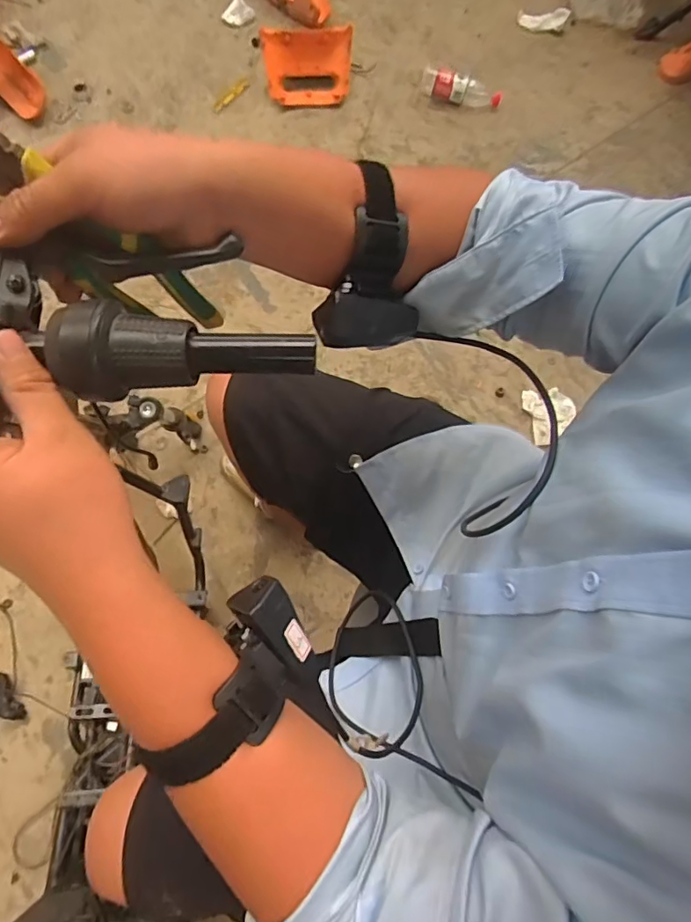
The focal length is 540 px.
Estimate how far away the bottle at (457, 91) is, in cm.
151.2
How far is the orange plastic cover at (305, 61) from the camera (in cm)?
150.7
